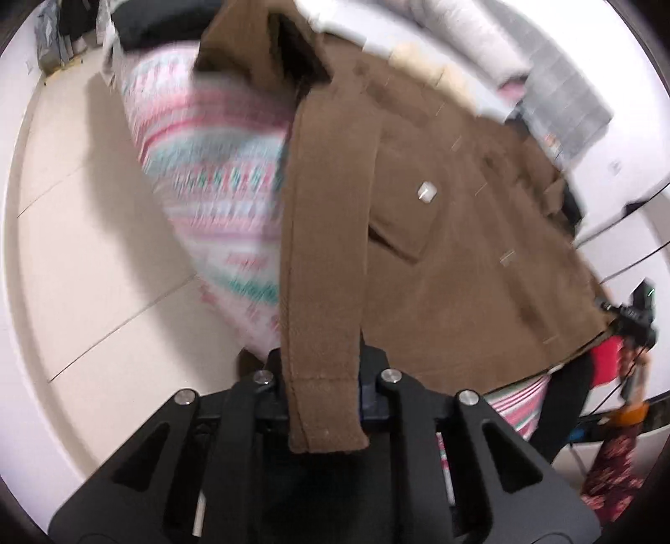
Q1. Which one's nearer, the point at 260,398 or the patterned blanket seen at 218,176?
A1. The point at 260,398

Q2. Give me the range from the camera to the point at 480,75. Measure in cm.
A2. About 91.5 centimeters

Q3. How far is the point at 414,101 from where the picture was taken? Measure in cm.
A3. About 33.7 centimeters

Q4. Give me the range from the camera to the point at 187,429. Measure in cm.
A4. About 5.5 centimeters

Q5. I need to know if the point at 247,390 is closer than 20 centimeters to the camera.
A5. Yes

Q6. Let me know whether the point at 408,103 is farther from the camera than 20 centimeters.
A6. Yes

